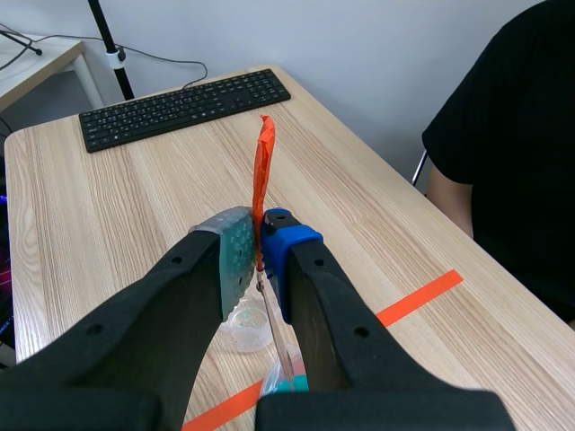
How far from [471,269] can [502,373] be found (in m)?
0.139

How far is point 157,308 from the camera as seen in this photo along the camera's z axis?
7.2 cm

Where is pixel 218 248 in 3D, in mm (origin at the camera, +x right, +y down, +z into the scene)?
(-21, 10, 101)

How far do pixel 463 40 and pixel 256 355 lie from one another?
29.05 inches

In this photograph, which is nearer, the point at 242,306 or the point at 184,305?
the point at 184,305

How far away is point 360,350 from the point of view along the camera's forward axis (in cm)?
6.2

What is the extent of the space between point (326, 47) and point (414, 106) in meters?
0.259

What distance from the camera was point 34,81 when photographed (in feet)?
2.716

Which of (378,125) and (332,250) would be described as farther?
(378,125)

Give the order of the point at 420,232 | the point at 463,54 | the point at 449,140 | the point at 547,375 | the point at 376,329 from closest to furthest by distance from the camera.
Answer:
the point at 376,329 → the point at 547,375 → the point at 420,232 → the point at 449,140 → the point at 463,54

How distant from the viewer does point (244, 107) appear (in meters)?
0.734

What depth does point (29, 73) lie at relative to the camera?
0.822 metres

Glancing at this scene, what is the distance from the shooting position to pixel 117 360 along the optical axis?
2.39 inches

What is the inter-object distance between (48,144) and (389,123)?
2.519 ft

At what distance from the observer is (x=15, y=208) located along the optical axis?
1.838 ft

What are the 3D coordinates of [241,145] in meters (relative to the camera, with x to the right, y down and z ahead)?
(-0.098, -0.129, 0.667)

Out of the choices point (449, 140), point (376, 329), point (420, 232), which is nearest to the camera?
point (376, 329)

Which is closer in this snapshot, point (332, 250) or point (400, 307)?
point (400, 307)

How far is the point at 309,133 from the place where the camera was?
2.275 feet

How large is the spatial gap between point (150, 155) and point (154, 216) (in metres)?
0.152

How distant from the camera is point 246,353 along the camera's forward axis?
416 millimetres

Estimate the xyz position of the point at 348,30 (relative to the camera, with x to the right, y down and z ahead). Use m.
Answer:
(0.122, -0.405, 0.771)

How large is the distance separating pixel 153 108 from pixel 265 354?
55.2 cm
